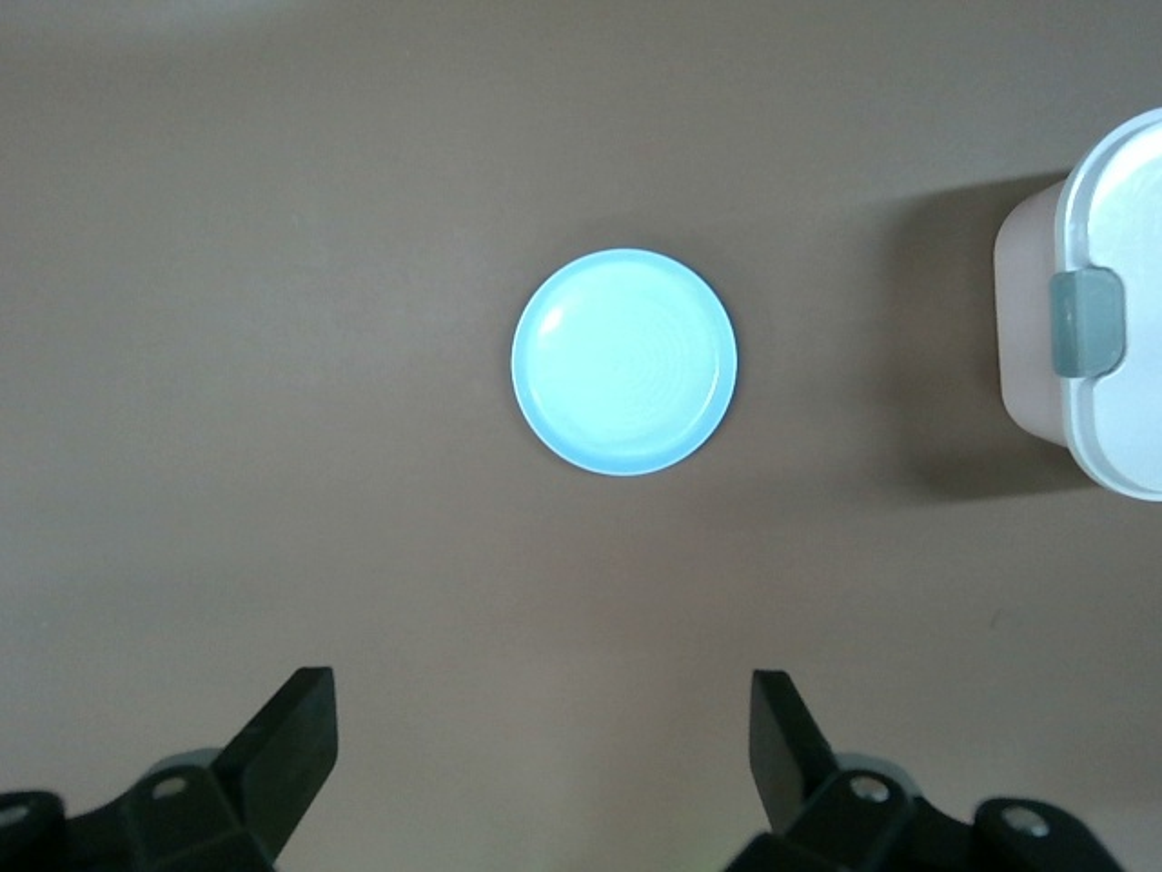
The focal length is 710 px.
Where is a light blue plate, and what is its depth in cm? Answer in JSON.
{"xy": [623, 346], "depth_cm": 59.0}
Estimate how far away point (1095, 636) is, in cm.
61.0
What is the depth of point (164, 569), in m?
0.66
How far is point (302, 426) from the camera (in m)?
0.63
